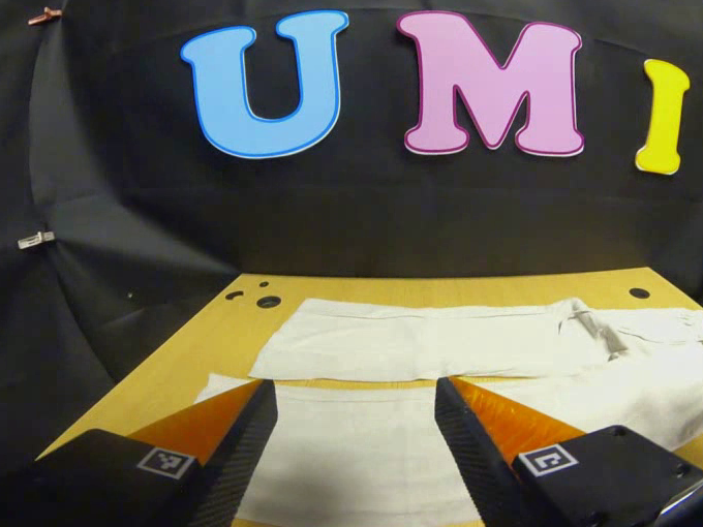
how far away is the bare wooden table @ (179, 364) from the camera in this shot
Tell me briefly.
It's about 49.3 centimetres away.
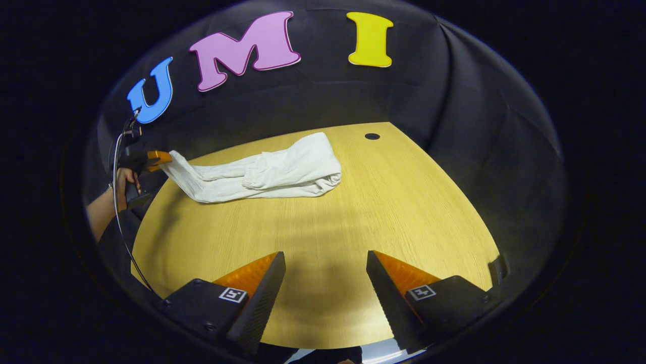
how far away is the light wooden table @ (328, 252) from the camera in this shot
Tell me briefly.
It's about 26.2 centimetres away.
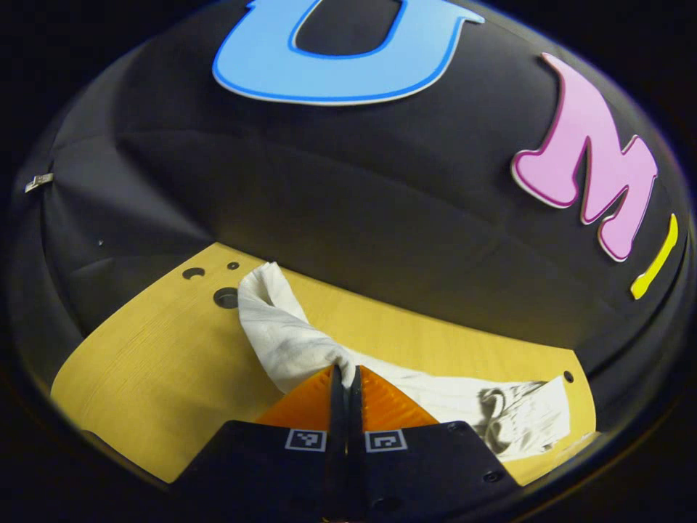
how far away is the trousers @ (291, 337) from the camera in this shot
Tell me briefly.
It's about 15.3 centimetres away.
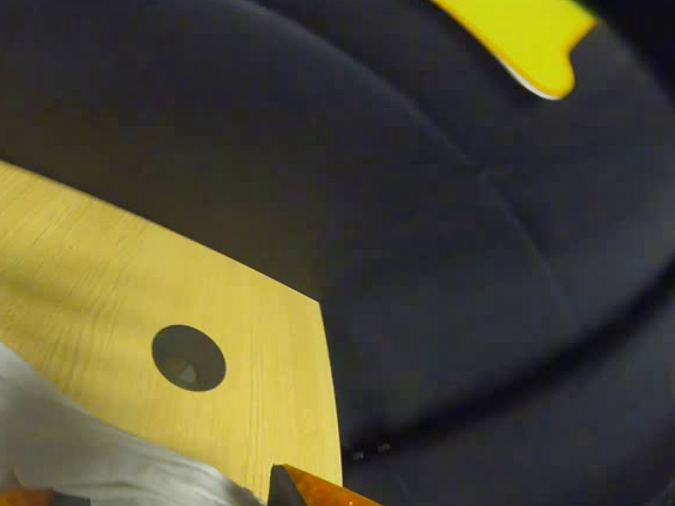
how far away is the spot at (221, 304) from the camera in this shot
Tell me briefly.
It's about 32.0 centimetres away.
